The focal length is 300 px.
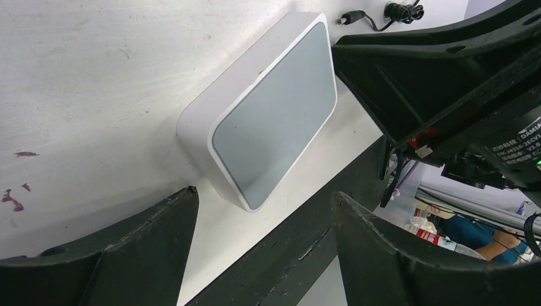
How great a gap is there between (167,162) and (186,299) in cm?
9.4

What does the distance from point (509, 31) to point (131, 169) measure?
0.623 ft

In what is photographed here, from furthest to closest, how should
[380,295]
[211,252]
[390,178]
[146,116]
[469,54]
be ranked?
[390,178], [211,252], [469,54], [146,116], [380,295]

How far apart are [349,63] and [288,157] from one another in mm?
77

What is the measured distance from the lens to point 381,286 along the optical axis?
0.078 m

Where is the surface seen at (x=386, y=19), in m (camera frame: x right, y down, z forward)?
(0.113, -0.130, 0.296)

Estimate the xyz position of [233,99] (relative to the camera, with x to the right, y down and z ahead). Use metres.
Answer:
(-0.016, -0.023, 0.134)

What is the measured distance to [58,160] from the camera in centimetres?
10.5

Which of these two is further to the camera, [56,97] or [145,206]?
[145,206]

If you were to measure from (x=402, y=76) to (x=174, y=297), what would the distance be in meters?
0.172

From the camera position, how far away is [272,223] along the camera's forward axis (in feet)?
0.782

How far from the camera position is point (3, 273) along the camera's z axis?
45mm

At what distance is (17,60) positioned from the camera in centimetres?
8.9

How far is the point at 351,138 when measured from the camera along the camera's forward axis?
12.38 inches

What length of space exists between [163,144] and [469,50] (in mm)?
161

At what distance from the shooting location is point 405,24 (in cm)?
33.8

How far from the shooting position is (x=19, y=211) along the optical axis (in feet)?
0.330

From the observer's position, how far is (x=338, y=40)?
221 mm

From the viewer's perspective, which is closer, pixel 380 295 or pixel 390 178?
pixel 380 295

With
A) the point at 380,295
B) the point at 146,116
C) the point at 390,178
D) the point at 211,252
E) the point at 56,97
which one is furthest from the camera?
the point at 390,178

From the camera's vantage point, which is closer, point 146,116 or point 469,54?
point 146,116

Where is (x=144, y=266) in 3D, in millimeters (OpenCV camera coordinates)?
(-39, 35, 92)

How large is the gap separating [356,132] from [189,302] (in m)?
0.228
